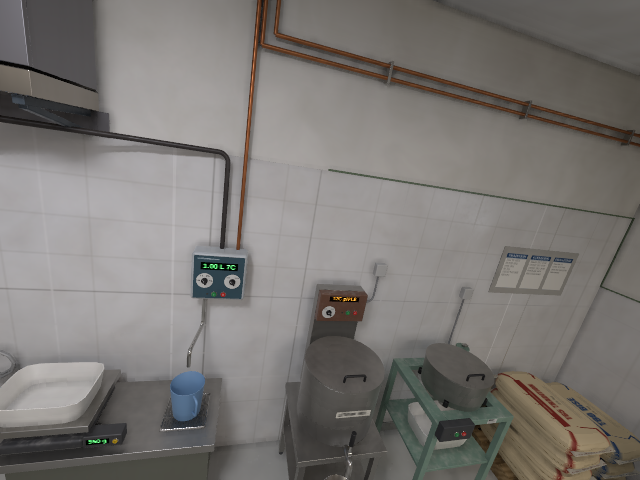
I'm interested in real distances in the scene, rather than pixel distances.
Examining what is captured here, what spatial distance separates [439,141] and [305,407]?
1.823 m

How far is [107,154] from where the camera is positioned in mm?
1416

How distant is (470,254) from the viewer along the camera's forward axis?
84.34 inches

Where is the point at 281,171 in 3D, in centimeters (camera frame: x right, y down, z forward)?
(-22.3, -39.6, 163.5)

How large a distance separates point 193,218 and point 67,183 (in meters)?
0.600

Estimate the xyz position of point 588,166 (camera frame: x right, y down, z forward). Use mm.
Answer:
(2039, -558, 2146)

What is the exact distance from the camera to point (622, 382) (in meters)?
2.399

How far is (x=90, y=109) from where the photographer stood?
4.192 feet

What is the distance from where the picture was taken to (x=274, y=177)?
1637 millimetres

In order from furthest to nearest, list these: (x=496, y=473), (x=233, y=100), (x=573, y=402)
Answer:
(x=573, y=402), (x=496, y=473), (x=233, y=100)

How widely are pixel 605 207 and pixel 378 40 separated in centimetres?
231.8

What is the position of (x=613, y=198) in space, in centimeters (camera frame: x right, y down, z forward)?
(239.7, -33.9, 230.9)

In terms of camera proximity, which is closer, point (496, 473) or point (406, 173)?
point (406, 173)

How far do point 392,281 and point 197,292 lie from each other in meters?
1.303

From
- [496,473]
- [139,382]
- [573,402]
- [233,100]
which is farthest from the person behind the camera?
[573,402]

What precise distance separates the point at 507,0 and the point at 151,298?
99.47 inches

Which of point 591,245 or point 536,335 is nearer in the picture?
point 591,245

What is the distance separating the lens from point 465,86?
169.3cm

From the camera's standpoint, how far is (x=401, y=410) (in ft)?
7.280

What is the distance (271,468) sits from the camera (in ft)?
6.801

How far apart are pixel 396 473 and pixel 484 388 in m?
1.085

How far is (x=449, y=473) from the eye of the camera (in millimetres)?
2252

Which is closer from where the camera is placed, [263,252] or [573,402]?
[263,252]
